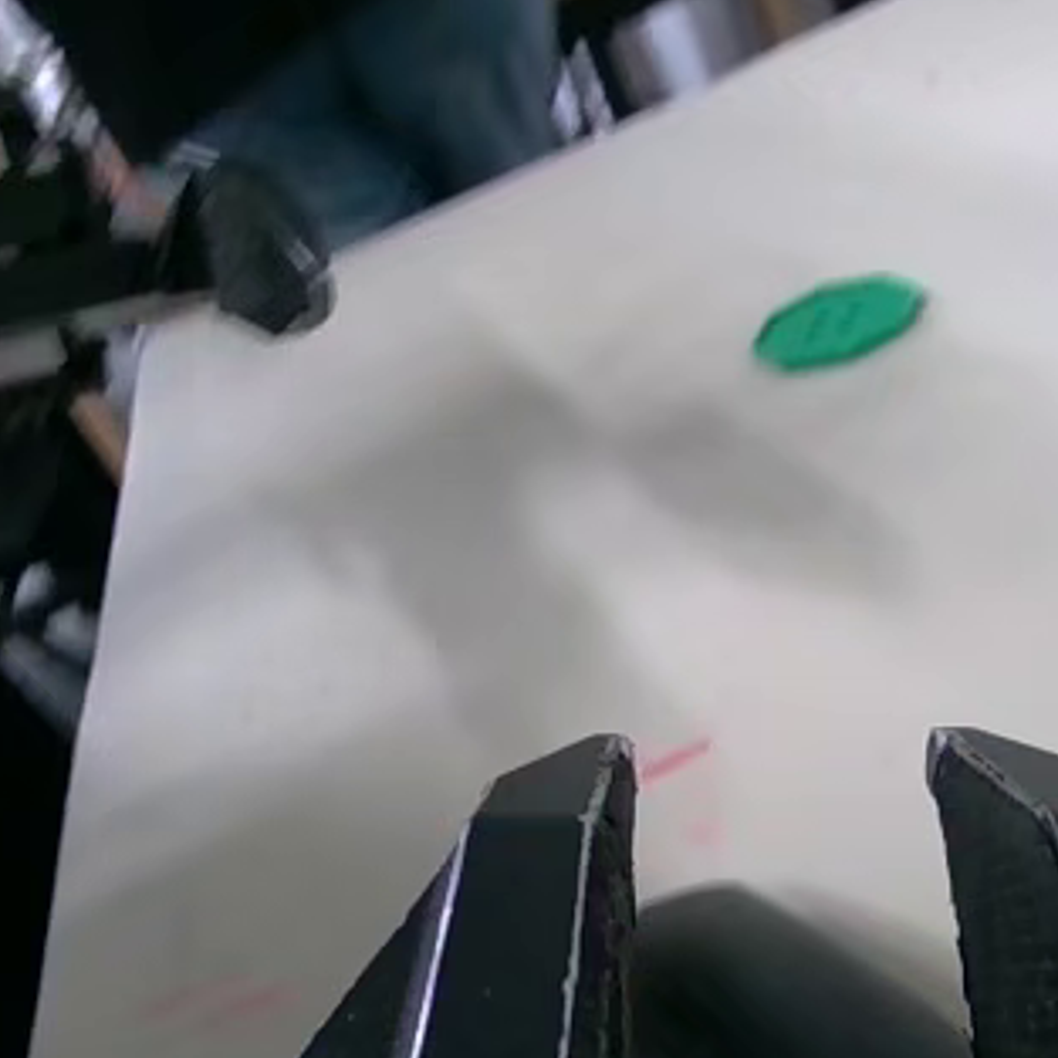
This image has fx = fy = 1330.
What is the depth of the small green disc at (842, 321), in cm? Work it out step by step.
Actual size: about 4.9 cm
Edges: (755, 350), (925, 294)
Size in pixels = sqrt((925 - 755)^2 + (350 - 294)^2) = 179 px
Distance from the camera = focal length * actual size / size in pixels = 1330 * 4.9 / 179 = 36.4 cm
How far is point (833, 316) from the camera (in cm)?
37.4
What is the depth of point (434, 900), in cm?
7.1
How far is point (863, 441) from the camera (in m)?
0.320
